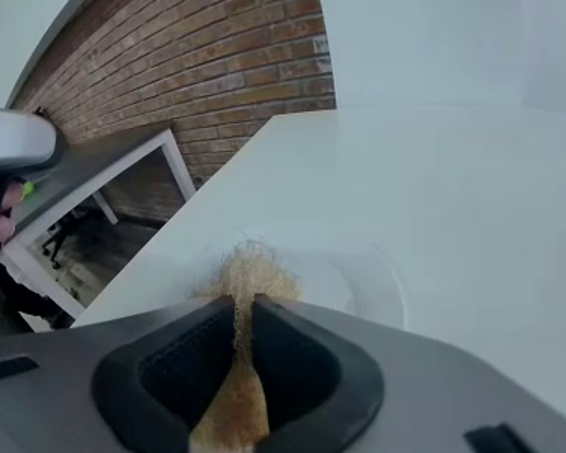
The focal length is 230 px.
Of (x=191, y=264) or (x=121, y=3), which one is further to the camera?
(x=121, y=3)

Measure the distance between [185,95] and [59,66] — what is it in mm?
1042

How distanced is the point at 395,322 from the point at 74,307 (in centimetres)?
84.3

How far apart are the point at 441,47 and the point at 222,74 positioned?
0.632 metres

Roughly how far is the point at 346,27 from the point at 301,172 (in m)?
0.330

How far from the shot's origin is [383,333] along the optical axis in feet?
0.259

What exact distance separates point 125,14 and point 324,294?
1113mm

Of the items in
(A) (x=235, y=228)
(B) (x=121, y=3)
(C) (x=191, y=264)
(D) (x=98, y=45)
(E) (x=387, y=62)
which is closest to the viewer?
(C) (x=191, y=264)

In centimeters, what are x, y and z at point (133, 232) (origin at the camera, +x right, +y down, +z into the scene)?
(-108.9, 7.9, 146.5)

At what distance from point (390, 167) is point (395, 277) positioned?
15.7 cm

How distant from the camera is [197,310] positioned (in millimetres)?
93

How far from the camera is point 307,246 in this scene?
188 mm

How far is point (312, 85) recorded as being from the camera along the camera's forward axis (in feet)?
1.946

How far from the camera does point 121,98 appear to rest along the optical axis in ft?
2.644

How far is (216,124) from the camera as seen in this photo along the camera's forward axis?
30.64 inches

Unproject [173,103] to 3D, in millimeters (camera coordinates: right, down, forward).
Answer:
(-434, -492, 758)

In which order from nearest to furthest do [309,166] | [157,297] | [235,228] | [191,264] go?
[157,297] < [191,264] < [235,228] < [309,166]

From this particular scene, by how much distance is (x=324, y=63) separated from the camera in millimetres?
541

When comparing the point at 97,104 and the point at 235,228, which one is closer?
the point at 235,228

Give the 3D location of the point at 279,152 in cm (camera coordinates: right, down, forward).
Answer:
(-0.4, -11.0, 33.1)

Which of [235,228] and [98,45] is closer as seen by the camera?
[235,228]

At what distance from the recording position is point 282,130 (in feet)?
1.331

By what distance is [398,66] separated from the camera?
36.0cm
